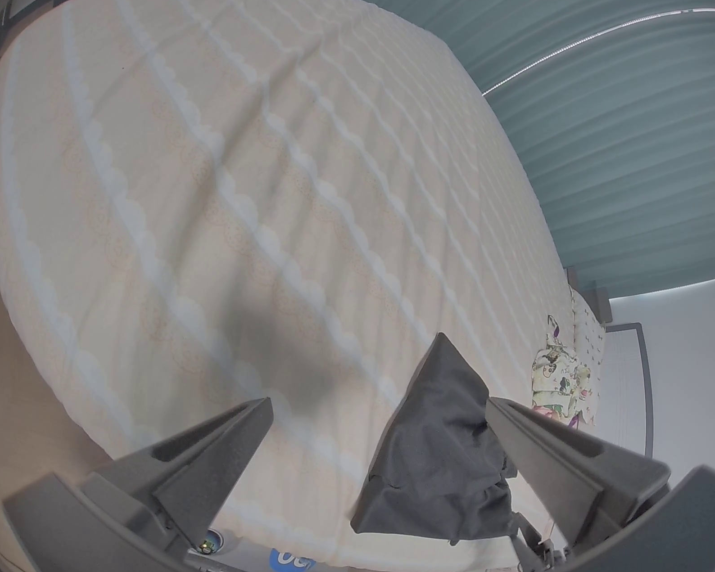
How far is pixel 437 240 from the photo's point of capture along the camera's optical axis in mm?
295

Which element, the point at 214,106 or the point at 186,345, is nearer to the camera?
the point at 186,345

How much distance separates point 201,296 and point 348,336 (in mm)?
113

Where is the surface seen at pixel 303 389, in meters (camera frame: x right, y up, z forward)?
(-0.040, -0.075, 0.161)

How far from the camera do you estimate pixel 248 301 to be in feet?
0.498

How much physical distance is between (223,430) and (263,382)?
8.8 cm

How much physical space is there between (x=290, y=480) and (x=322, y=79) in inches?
15.87

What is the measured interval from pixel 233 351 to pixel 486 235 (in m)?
0.439

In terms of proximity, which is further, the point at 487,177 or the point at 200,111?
the point at 487,177

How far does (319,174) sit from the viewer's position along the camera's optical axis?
0.676ft

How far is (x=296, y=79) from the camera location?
207mm

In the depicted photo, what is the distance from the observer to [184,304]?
0.127 metres

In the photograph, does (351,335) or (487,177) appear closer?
(351,335)

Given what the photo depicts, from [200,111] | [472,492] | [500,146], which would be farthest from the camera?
[500,146]

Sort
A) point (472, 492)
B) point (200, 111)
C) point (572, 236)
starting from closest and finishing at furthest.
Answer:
point (200, 111), point (472, 492), point (572, 236)

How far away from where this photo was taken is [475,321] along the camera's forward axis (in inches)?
12.54

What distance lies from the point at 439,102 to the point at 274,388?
60.6 centimetres

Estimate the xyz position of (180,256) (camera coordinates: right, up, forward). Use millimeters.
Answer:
(-113, 19, 129)

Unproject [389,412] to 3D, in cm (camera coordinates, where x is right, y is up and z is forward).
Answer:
(2.8, -11.8, 20.0)

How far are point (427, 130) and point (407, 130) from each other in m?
0.066

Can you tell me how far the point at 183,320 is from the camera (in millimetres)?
125

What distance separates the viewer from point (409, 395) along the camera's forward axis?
211mm

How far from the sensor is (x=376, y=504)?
6.16 inches
